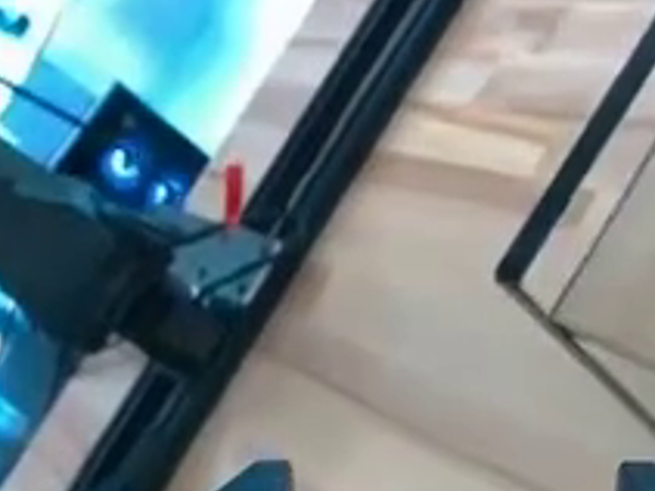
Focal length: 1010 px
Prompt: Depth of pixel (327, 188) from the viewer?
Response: 72.5 cm

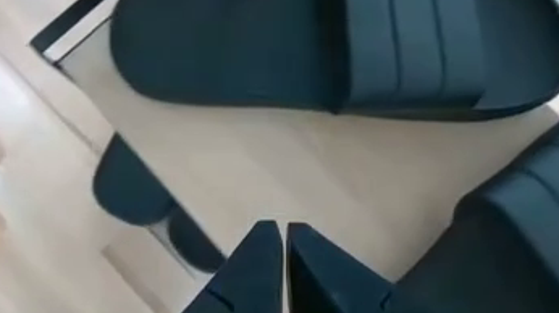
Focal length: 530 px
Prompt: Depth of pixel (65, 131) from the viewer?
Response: 47.6 cm

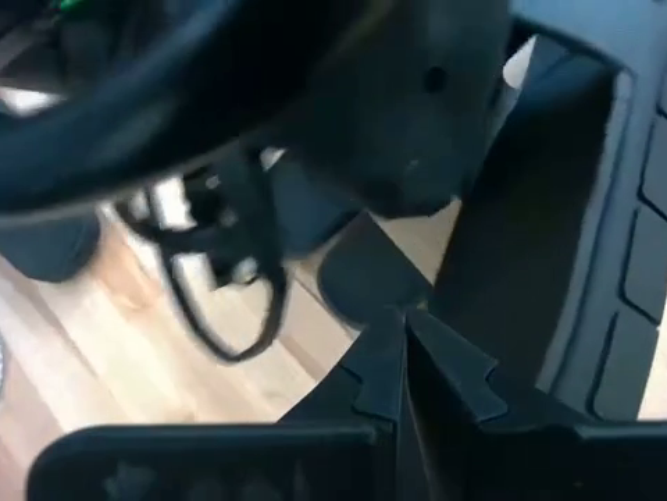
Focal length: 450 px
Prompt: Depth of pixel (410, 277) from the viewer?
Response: 33.9 cm

